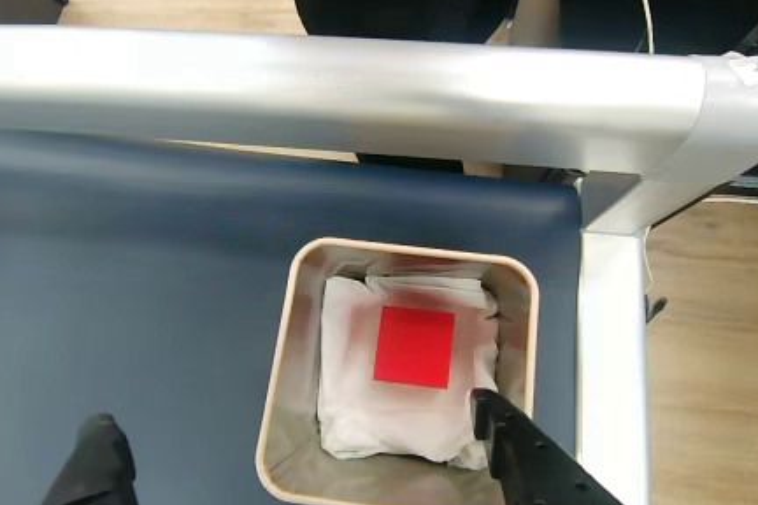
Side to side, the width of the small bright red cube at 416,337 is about 2.9 centimetres.
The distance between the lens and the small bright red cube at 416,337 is 16.9 centimetres.
